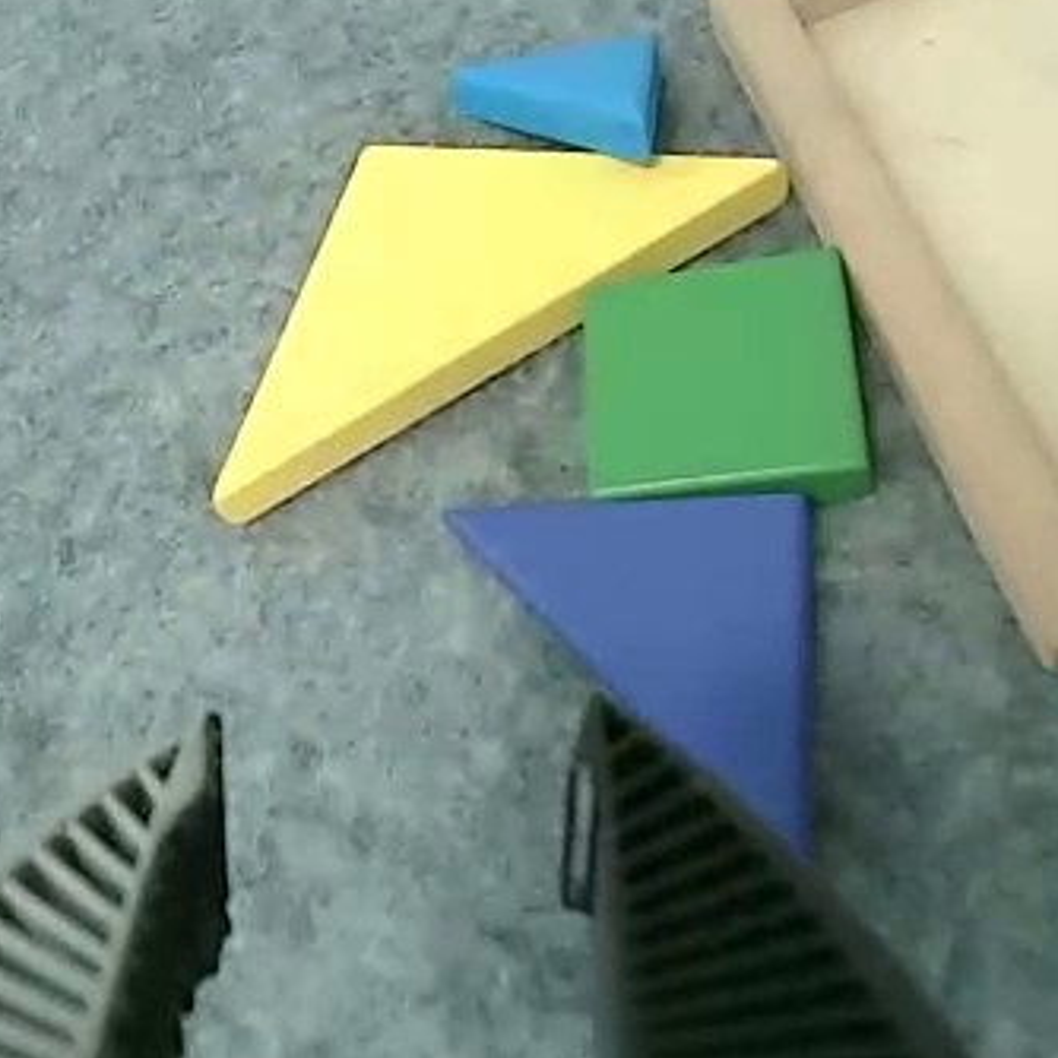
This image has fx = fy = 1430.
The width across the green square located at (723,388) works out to 3 centimetres.
